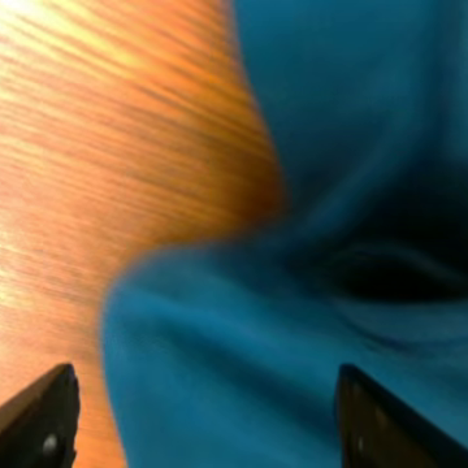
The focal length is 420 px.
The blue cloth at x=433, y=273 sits 8.5 centimeters from the gripper's fingertips.
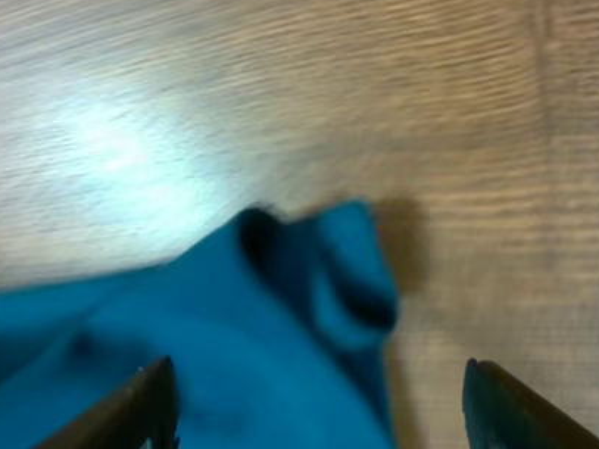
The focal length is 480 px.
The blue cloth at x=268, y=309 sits 5.2 centimeters from the gripper's fingertips.
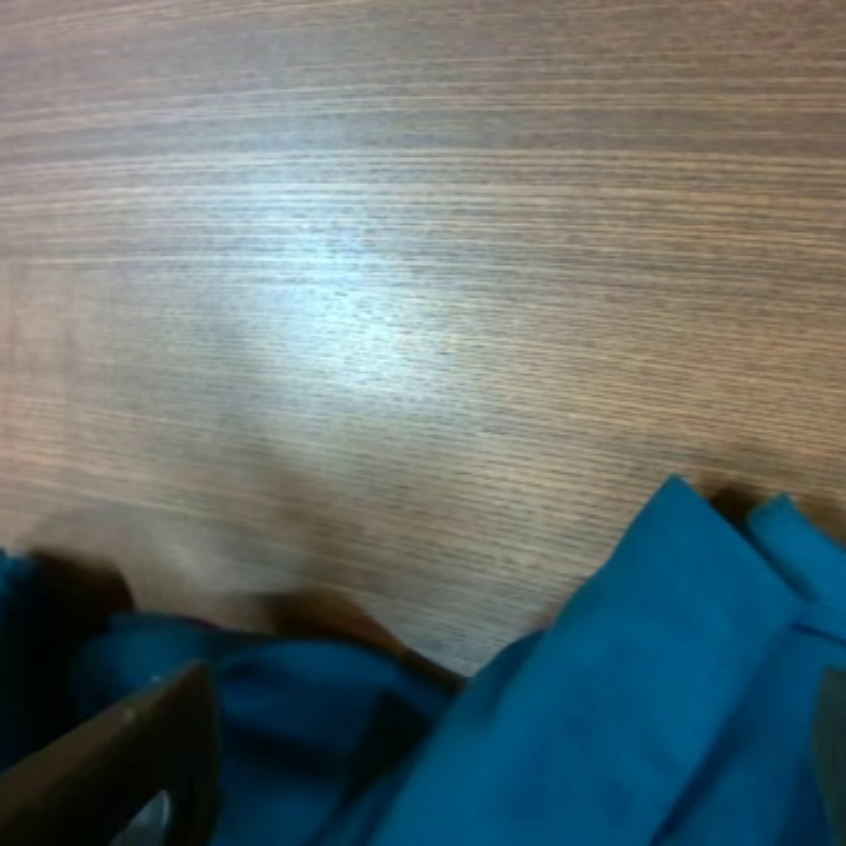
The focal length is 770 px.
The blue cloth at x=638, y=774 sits 13.4 centimeters from the gripper's fingertips.
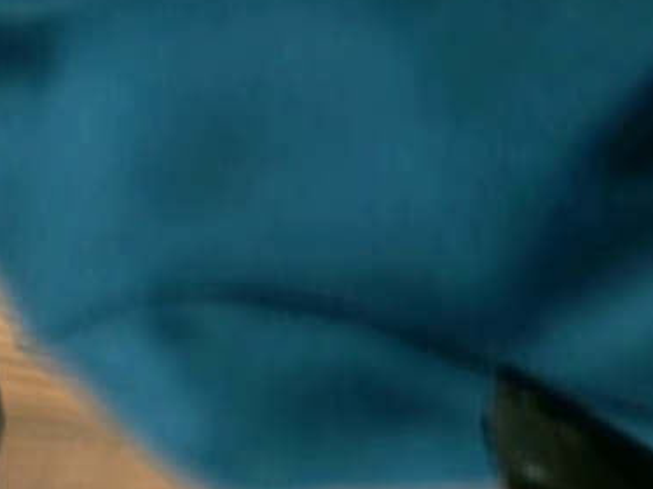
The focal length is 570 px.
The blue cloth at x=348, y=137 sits 5.7 centimeters from the gripper's fingertips.
